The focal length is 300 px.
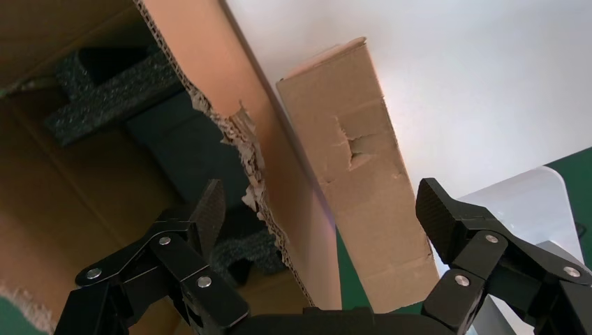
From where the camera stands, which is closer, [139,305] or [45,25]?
[139,305]

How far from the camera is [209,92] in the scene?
0.724 feet

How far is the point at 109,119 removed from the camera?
37.4 cm

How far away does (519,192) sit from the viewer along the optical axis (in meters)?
0.718

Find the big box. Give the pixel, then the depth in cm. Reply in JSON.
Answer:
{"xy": [84, 174], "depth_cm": 42.9}

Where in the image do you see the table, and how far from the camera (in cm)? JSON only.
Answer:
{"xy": [489, 84], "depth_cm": 37.7}

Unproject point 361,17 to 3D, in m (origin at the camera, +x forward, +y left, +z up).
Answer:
(0.362, -0.077, 0.184)

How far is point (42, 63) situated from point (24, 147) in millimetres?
105

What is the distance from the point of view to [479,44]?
36.2 cm

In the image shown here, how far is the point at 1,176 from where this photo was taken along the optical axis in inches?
13.16

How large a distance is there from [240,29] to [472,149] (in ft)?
1.122

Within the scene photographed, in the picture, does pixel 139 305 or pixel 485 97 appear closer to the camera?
pixel 139 305

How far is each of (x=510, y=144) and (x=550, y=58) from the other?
4.29 inches

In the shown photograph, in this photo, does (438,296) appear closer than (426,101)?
Yes

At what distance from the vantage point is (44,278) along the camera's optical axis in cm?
33.2

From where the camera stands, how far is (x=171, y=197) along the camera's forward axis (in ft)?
1.821

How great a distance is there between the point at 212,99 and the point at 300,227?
0.539 ft

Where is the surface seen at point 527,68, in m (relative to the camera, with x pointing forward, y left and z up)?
(0.367, -0.281, 0.126)

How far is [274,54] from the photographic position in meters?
0.386
